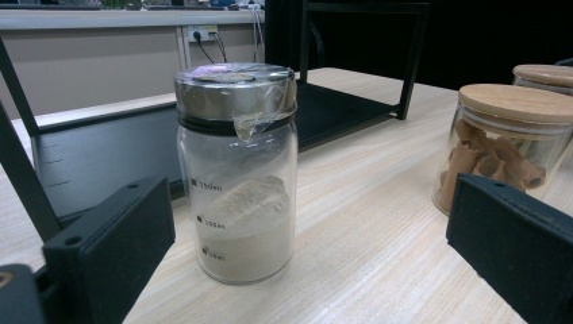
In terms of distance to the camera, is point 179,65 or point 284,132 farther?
point 179,65

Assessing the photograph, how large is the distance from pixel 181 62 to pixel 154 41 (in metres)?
0.164

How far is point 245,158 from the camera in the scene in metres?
0.129

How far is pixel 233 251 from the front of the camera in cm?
14.9

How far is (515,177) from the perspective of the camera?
18.6cm

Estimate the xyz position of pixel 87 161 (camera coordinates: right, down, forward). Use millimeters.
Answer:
(-182, -1, 267)

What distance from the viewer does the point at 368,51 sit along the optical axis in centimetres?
121.3

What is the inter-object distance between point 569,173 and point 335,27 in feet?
4.194

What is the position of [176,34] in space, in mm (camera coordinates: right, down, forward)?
(-568, -665, 1512)

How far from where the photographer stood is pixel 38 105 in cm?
133.0

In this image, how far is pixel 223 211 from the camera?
0.455ft

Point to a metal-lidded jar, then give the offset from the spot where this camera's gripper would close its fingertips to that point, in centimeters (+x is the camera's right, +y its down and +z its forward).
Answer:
(237, 173), offset (-3.1, -0.3, 1.8)

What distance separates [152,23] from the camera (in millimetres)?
1402

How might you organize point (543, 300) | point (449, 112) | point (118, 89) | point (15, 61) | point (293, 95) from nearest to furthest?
point (543, 300)
point (293, 95)
point (449, 112)
point (15, 61)
point (118, 89)

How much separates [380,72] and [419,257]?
1132 mm

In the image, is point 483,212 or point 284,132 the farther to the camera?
point 284,132

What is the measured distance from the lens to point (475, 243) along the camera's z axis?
82 millimetres

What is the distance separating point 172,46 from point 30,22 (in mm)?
559
